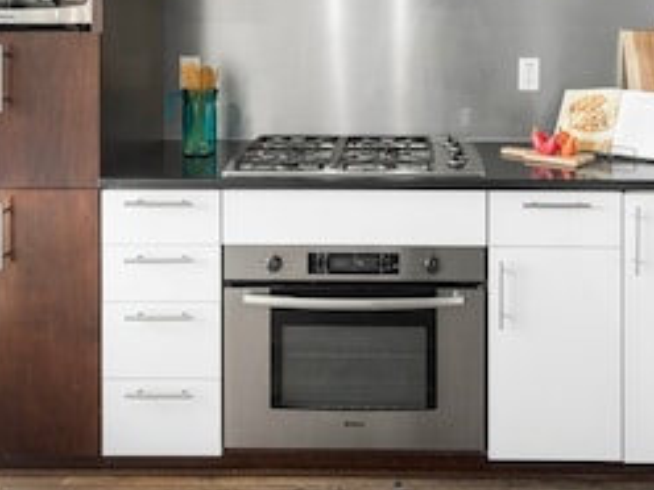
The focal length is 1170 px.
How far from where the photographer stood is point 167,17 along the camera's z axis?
3.90m

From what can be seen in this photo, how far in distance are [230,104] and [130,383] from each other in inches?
41.0

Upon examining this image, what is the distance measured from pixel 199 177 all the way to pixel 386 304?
629 millimetres

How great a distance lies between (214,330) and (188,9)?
1.18 m

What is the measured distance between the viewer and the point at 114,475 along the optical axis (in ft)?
11.3

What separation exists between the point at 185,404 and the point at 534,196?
3.74 feet

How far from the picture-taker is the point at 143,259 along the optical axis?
332 centimetres

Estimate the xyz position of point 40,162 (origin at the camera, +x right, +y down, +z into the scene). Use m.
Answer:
(-0.80, -0.23, 3.30)

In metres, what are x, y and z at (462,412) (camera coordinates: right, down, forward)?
(0.38, 0.46, 3.30)

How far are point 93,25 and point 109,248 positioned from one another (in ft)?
2.06

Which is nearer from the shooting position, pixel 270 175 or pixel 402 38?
pixel 270 175

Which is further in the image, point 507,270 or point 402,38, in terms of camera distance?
point 402,38

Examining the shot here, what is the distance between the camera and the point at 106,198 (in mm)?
3306

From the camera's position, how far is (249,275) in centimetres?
329

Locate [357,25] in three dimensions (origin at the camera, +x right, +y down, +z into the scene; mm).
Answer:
(101, -735, 3854)

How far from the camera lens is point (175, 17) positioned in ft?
12.8

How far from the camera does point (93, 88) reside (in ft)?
10.7

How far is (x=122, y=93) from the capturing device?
3477mm

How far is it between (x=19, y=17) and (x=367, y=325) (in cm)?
130

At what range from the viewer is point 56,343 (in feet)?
11.1
